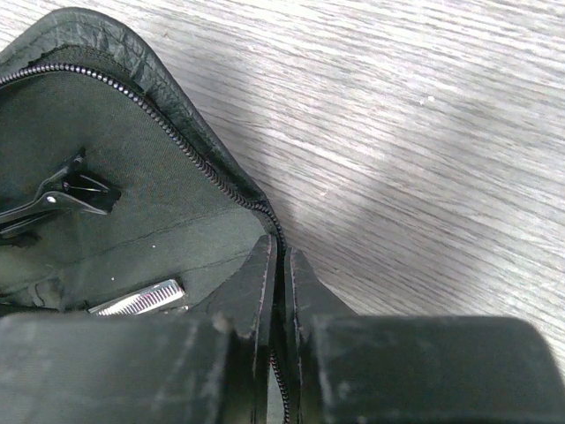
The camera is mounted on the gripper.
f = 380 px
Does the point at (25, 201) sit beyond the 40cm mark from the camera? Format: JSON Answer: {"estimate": false}
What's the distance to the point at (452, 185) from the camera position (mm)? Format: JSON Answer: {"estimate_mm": 127}
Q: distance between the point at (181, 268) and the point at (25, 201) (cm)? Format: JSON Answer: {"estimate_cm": 8.0}
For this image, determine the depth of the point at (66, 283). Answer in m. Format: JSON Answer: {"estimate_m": 0.197}
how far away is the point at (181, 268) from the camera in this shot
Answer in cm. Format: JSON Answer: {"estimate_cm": 16.9}
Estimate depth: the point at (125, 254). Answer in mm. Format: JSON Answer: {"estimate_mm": 178}
